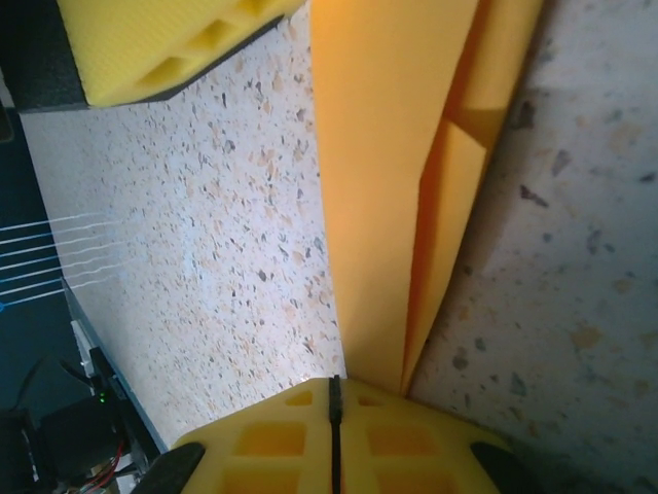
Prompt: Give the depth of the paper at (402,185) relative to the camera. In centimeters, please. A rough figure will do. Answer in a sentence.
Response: Relative to the camera, the paper at (402,185) sits at a depth of 6 cm.

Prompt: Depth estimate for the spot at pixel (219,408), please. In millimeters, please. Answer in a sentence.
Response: Measured from the camera, the spot at pixel (219,408) is 175 mm away.

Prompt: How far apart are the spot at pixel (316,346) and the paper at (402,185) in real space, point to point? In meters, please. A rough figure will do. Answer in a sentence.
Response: Going straight from the spot at pixel (316,346) to the paper at (402,185) covers 0.05 m.

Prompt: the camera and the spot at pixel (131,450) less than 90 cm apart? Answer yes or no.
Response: Yes

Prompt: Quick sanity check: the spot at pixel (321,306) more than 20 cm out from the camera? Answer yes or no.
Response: No

